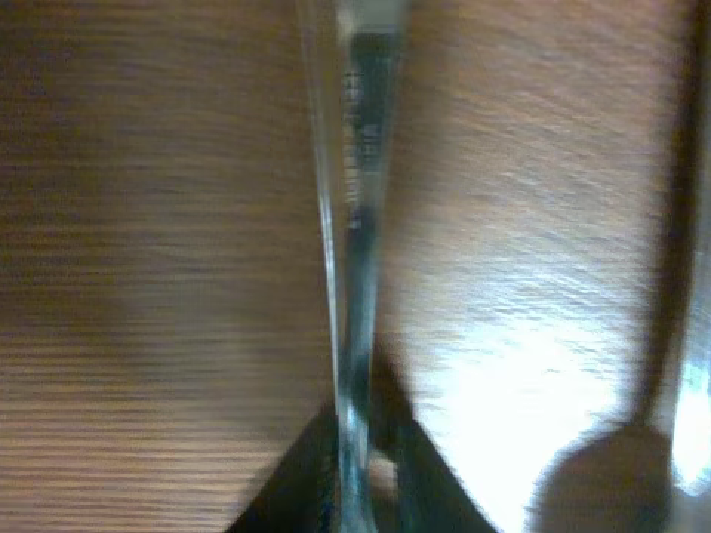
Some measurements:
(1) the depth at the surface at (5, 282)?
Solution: I'd say 3.4 inches.
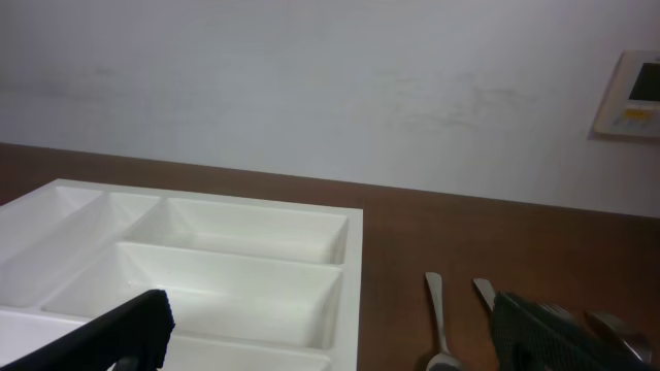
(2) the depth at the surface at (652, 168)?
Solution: I'd say 21.5 inches.
